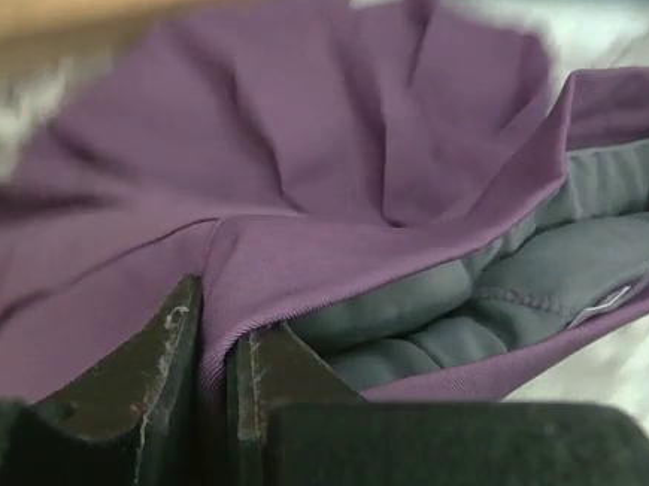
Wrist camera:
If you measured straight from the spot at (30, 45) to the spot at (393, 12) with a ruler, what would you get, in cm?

26.2

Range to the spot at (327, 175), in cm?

42.1

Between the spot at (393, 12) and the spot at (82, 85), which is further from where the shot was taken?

spot at (393, 12)

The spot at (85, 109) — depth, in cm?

39.4

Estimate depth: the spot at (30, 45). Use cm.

36.7

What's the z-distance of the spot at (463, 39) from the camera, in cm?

49.0

